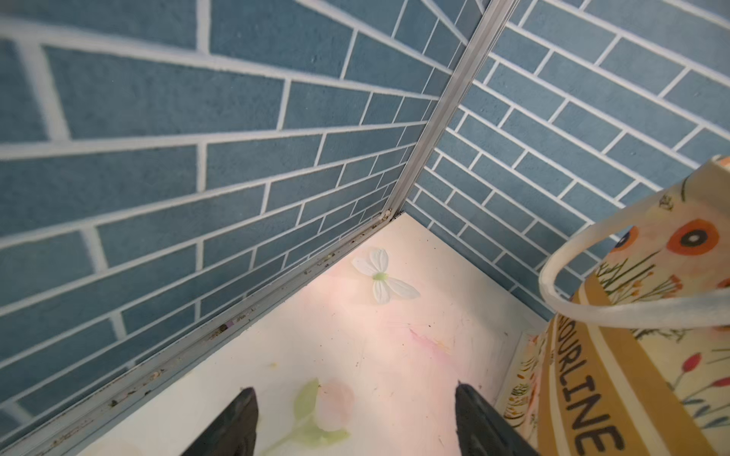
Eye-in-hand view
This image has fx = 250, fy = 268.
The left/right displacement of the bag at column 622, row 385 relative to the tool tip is nineteen centimetres to the right.
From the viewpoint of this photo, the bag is eighteen centimetres away.
